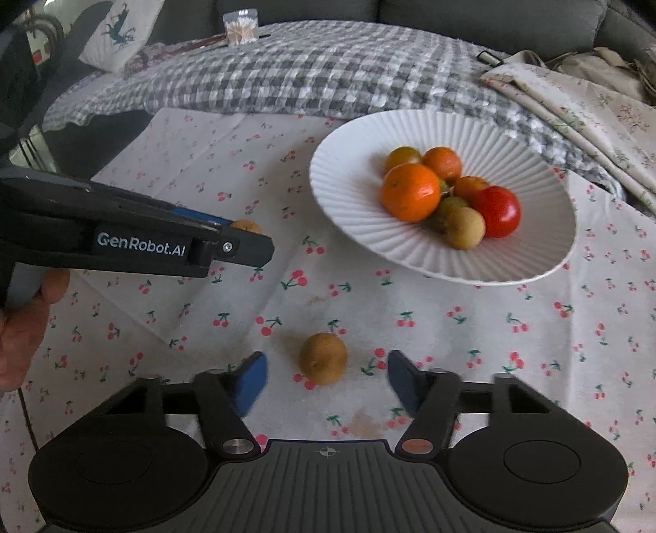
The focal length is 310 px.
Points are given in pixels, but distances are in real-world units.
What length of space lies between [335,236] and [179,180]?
20.0 centimetres

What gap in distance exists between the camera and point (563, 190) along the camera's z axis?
0.626 ft

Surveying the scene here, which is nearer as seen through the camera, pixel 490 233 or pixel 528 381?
pixel 528 381

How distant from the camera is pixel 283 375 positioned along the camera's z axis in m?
0.17

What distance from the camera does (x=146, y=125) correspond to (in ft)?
1.33

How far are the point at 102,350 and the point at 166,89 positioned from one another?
0.46m

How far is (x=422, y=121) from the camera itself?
26.2 cm

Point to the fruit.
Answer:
(246, 226)

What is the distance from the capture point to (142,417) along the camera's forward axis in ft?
0.20

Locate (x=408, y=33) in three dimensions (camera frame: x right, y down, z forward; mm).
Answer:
(181, -568, 503)

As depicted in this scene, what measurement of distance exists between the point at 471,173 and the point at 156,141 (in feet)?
1.36

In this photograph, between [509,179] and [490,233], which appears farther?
[509,179]

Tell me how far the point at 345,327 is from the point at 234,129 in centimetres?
30.9

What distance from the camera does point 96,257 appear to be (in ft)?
0.21

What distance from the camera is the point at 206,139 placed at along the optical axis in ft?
1.12

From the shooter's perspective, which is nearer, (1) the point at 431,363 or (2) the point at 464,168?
(1) the point at 431,363

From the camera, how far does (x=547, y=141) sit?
247 mm

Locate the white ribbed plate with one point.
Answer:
(357, 197)

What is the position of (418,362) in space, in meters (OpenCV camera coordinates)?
(0.052, 0.046, 0.168)
